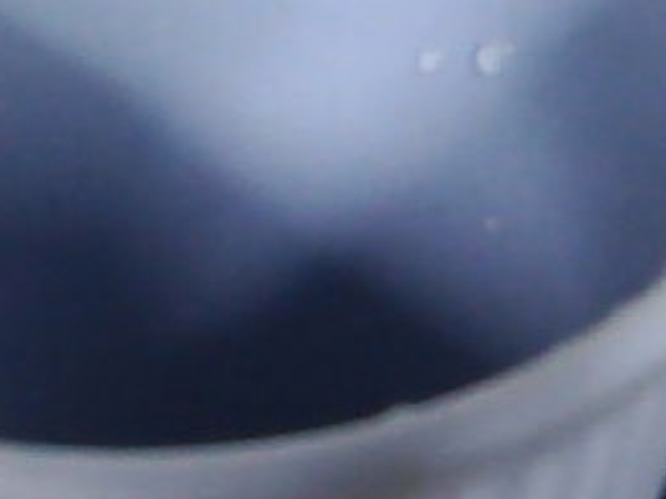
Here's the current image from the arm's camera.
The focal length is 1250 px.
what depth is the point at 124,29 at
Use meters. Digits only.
0.117
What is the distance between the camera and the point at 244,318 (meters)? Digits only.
0.137
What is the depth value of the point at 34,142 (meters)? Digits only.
0.117
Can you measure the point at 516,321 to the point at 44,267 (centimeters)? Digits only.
4.6
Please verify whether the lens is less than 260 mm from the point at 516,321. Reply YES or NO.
YES
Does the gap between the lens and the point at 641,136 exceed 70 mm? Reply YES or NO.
YES
